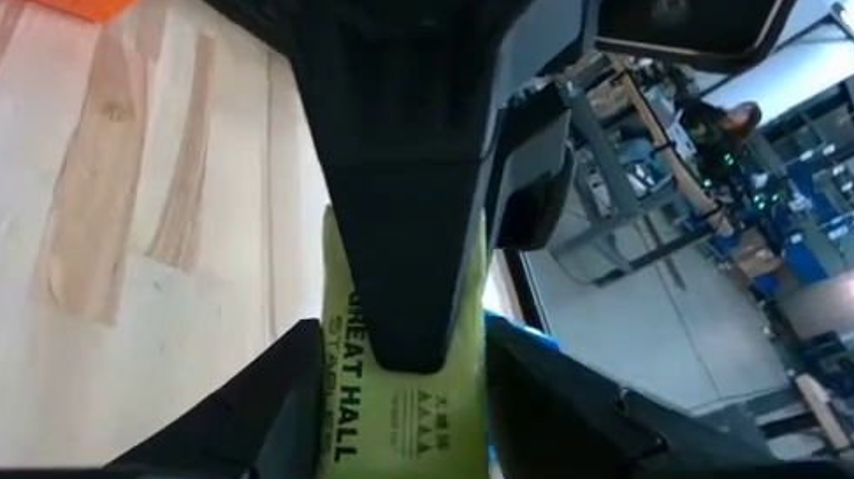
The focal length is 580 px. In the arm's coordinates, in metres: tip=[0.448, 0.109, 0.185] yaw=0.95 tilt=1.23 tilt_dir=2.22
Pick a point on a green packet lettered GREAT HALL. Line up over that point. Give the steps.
Green packet lettered GREAT HALL: pixel (398, 414)
Going straight down, the gripper lands at: (416, 350)
Offset right in the image ≈ -0.008 m
Offset up in the image ≈ -0.017 m
Image right, in the arm's axes = (cos(yaw), sin(yaw)) = (cos(0.95), sin(0.95)) = (0.582, 0.813)
Image up, in the arm's axes = (-sin(yaw), cos(yaw)) = (-0.813, 0.582)
Move = offset right × image right + offset up × image up = -0.008 × (0.582, 0.813) + (-0.017) × (-0.813, 0.582) = (0.009, -0.016) m
Goal = tip + move = (0.448, 0.109) + (0.009, -0.016) = (0.457, 0.093) m
Distance to move = √(0.009² + (-0.016)²) = 0.018 m
Already lined up (within 0.02 m)? 0.018 < 0.02, so yes
